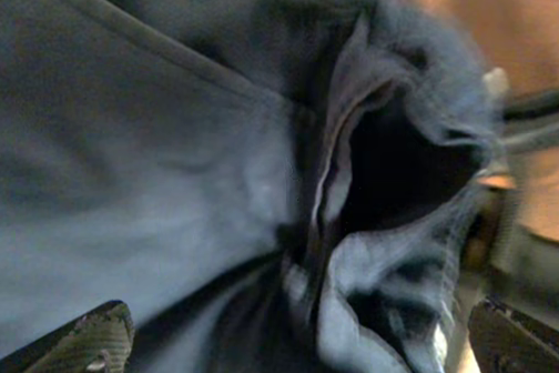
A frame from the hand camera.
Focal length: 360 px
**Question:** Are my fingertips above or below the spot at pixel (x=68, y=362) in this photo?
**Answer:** Above

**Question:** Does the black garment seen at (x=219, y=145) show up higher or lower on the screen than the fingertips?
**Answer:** Higher

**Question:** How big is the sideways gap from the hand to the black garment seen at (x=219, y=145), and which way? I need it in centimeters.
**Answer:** Left by 4.5 centimeters

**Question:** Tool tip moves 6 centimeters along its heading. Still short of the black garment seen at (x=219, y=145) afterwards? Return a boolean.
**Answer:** True

